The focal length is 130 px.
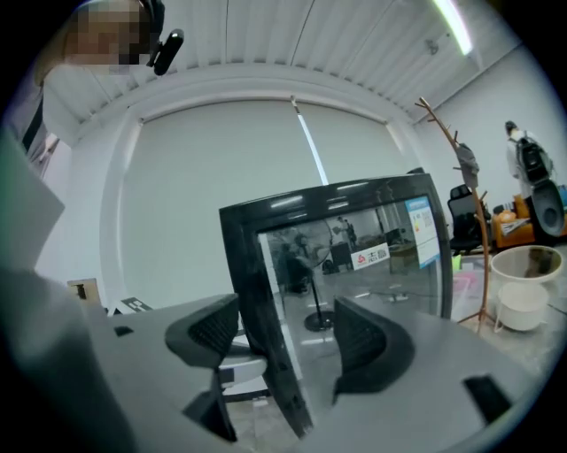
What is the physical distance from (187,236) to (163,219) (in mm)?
239

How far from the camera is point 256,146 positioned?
1.007 metres

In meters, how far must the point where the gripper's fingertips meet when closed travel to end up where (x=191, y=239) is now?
0.938

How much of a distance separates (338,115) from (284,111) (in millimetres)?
742

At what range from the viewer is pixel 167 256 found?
742 millimetres

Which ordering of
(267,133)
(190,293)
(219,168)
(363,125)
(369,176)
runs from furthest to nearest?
(363,125)
(369,176)
(267,133)
(219,168)
(190,293)

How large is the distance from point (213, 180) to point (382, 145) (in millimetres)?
2129

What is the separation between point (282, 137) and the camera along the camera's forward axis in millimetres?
1078

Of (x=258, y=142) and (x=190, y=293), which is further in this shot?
(x=258, y=142)

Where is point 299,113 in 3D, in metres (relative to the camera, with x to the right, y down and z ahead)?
(0.160, -1.260, 1.185)

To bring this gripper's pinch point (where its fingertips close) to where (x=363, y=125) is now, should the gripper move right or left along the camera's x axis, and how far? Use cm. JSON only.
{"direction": "right", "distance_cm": 110.5}

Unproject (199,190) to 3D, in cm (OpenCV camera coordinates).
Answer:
(-62.1, -28.0, 85.6)

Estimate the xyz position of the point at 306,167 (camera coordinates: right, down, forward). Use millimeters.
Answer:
(179, -528, 1079)

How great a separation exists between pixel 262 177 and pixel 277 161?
20.1 centimetres

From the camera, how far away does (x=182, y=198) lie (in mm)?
818

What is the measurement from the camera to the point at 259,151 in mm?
1005

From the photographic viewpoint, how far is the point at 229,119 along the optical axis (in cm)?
99.3

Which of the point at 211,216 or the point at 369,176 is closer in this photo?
the point at 211,216

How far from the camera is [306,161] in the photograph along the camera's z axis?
1.093m

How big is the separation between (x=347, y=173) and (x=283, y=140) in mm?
689

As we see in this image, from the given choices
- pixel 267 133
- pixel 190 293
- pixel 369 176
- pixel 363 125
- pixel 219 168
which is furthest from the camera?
pixel 363 125

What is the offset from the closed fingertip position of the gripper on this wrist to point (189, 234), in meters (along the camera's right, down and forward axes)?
(-0.651, -0.013, 0.695)

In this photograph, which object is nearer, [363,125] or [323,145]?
[323,145]

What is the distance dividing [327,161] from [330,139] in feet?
1.056

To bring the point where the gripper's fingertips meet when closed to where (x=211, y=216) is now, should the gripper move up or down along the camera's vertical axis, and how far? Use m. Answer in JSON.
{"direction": "up", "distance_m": 0.141}

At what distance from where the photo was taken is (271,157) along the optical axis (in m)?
1.022

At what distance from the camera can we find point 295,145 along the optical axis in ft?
3.587
